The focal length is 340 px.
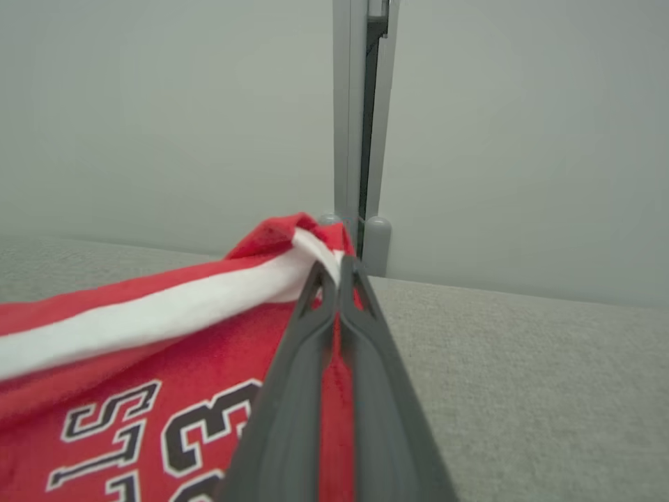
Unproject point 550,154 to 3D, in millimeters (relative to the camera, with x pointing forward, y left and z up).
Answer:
(389, -253, 113)

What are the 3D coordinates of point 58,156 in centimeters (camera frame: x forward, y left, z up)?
(53.1, 43.6, 14.9)

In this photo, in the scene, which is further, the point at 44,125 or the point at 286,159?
the point at 44,125

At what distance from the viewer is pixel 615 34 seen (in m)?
0.31

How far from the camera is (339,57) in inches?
14.75

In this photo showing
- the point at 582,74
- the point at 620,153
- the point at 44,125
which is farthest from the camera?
the point at 44,125

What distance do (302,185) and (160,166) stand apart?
8.48 inches

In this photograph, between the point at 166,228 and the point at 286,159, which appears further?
the point at 166,228

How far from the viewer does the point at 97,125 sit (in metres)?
0.48

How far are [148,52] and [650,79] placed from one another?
55.9 cm

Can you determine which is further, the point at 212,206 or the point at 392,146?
the point at 212,206

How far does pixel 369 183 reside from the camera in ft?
1.51

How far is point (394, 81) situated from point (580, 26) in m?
0.19

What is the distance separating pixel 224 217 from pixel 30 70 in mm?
326

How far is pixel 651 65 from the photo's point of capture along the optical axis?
318 millimetres

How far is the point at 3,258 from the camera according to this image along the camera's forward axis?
273 mm

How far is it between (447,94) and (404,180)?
115 mm

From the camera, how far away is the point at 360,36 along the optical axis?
36.3 cm

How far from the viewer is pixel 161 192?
20.81 inches

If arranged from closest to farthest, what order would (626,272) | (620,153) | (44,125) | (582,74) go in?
(582,74)
(620,153)
(626,272)
(44,125)

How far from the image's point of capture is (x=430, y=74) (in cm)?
37.0

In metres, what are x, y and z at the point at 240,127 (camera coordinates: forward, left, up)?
(0.442, 0.122, 0.161)

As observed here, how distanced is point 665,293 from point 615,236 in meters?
0.13
